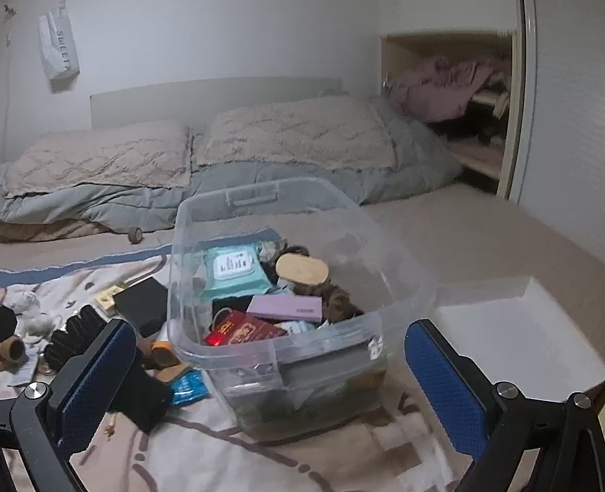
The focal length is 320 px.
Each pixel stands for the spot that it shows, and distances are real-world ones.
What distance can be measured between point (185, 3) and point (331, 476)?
59.75 inches

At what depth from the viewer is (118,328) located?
0.09 meters

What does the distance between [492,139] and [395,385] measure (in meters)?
1.15

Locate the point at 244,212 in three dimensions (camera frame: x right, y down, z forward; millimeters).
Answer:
(-108, -61, 580)

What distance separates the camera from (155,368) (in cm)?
43.1

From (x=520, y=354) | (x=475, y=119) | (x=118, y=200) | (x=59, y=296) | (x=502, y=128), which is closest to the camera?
(x=520, y=354)

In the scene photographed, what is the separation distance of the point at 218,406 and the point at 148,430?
0.338ft

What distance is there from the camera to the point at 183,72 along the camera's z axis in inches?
44.02

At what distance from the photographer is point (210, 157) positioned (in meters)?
0.95

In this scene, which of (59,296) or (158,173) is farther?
(158,173)

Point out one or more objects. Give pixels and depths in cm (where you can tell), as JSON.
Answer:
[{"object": "pink box", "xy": [285, 307], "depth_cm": 40.0}, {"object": "red box", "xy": [241, 332], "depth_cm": 34.0}, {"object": "clear plastic bin", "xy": [398, 309]}, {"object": "wipes pack", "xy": [231, 270], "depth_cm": 46.4}]

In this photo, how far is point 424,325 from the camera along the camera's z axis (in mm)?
105

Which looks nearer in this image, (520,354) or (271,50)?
(520,354)

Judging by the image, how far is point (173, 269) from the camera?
1.126ft

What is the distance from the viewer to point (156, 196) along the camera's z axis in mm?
858

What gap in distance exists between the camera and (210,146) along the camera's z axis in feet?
3.17

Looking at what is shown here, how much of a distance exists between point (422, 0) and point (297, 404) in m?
1.49

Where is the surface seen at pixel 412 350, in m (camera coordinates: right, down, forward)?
(0.040, 0.038, 0.106)
